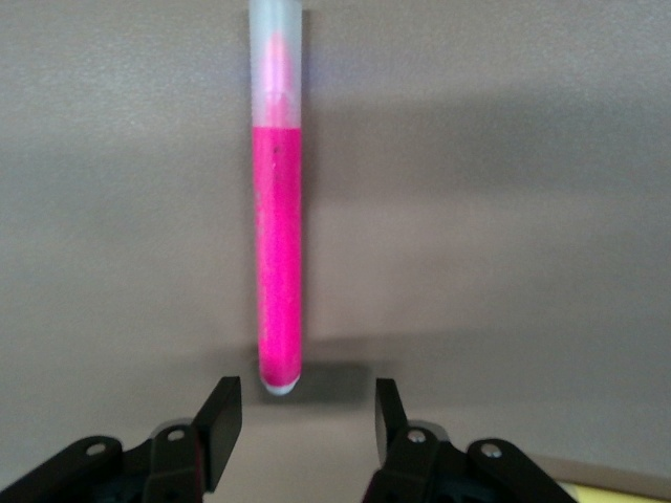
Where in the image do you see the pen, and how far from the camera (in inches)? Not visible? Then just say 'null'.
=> (x=279, y=241), 5in
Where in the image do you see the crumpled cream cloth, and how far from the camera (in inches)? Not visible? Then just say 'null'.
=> null
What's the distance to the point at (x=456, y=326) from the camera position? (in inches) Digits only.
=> 6
